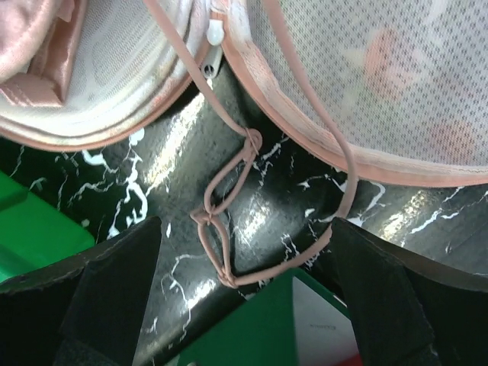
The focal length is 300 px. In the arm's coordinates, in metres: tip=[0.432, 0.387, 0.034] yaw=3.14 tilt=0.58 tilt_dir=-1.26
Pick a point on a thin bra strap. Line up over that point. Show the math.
Thin bra strap: pixel (226, 245)
Spot straight below the gripper: (251, 209)
Offset right in the picture ≈ -0.015 m
Offset up in the picture ≈ -0.025 m
Picture right, in the arm's axes = (cos(yaw), sin(yaw)) = (cos(3.14), sin(3.14)) = (-1.000, 0.002)
Picture up, in the arm's axes = (-sin(yaw), cos(yaw)) = (-0.002, -1.000)
Move = offset right * picture right + offset up * picture up = -0.015 * (-1.000, 0.002) + (-0.025) * (-0.002, -1.000) = (0.015, 0.025) m
Goal = tip + move = (0.432, 0.387) + (0.015, 0.025) = (0.447, 0.412) m
Distance to move = sqrt(0.015^2 + 0.025^2) = 0.029 m
Lined up before the move (within 0.02 m)? 0.029 >= 0.02, so no
